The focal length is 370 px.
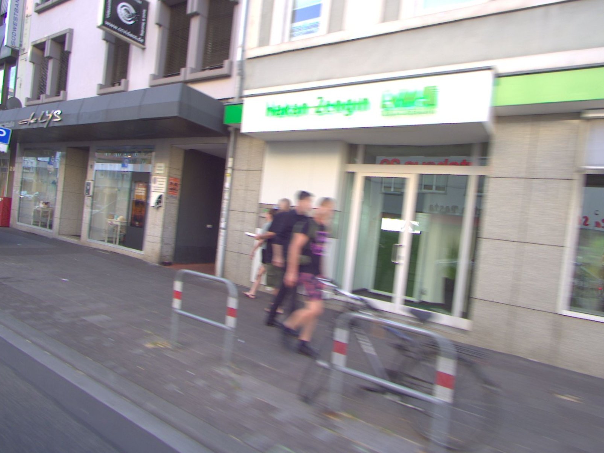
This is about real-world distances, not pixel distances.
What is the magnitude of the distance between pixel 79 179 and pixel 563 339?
1411cm

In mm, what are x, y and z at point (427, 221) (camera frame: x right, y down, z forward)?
(2127, -74, 6241)

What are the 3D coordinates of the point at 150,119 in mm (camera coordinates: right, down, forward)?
(-3117, -2111, 7832)

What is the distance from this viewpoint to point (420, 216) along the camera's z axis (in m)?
6.30

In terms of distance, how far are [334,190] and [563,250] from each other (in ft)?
12.0

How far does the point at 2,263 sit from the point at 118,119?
3776mm

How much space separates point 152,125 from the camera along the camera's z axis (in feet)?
27.3

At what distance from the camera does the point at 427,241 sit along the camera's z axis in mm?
7766

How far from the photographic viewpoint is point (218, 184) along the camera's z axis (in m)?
11.0

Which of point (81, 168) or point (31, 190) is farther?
point (31, 190)

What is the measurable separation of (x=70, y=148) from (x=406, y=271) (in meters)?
11.9

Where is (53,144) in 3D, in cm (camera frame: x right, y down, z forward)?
(-851, -271, 1316)

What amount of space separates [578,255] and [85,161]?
46.5ft

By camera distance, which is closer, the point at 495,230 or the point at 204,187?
the point at 495,230

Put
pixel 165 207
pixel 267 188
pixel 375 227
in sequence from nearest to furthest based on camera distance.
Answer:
1. pixel 267 188
2. pixel 375 227
3. pixel 165 207

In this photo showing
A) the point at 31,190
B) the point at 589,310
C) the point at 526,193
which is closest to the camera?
the point at 526,193

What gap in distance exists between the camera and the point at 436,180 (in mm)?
6929

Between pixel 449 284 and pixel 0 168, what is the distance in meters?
22.5

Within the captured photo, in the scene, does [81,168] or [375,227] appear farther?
[81,168]

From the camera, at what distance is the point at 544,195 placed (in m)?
4.99

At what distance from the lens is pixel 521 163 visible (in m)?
5.17

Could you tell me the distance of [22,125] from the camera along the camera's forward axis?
36.3 ft

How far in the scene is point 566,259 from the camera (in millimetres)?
4808
